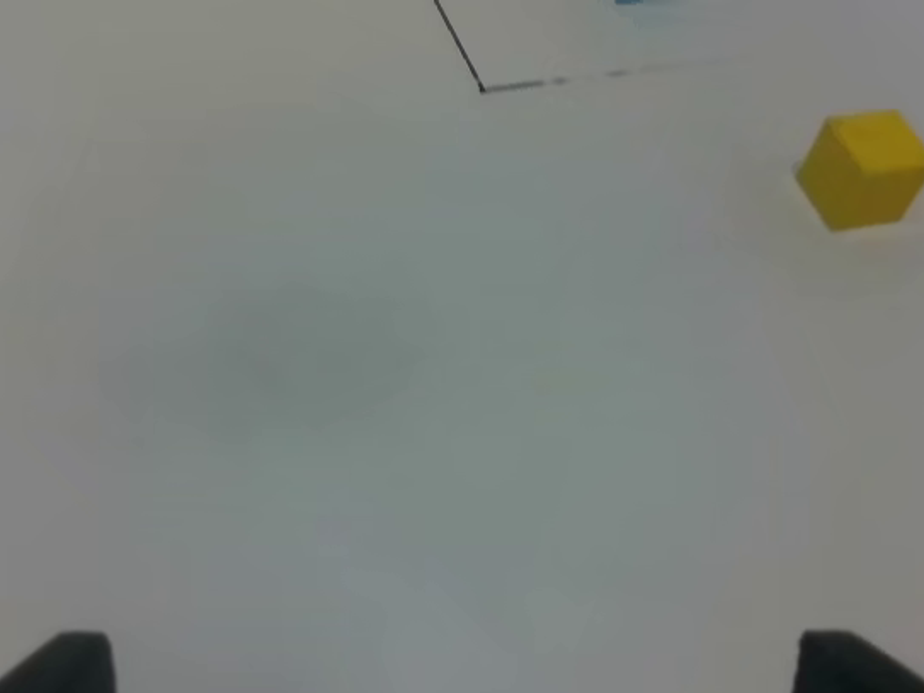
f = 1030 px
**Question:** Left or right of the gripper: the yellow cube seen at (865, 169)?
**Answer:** right

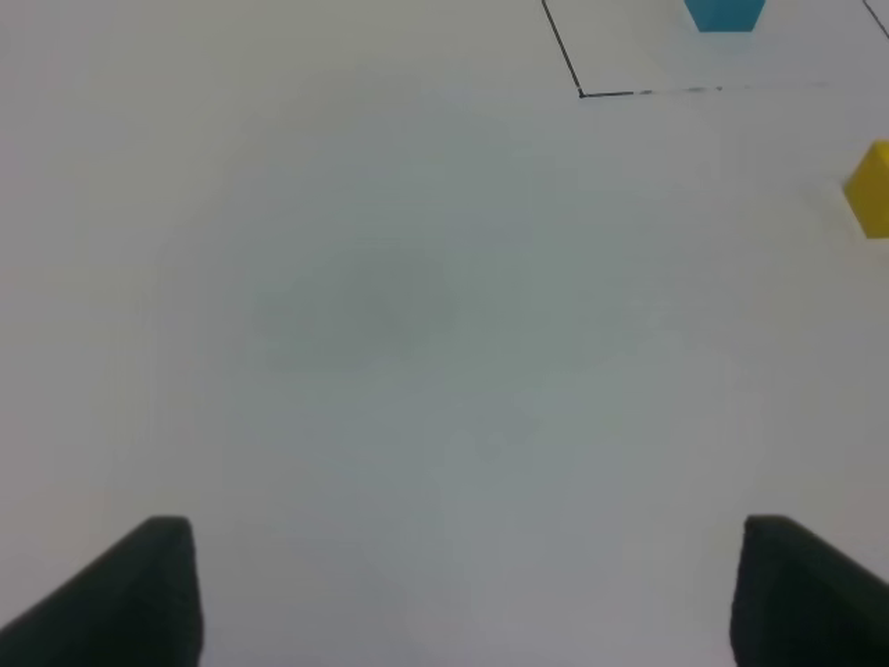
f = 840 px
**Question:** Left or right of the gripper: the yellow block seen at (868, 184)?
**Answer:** right

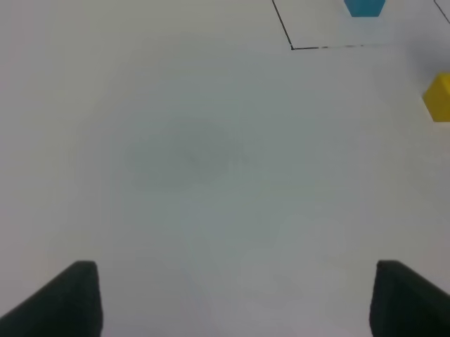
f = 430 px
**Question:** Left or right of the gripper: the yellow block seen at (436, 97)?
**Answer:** right

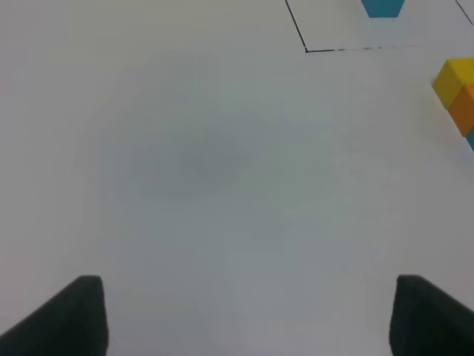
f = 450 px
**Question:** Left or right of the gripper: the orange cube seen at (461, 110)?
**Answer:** right

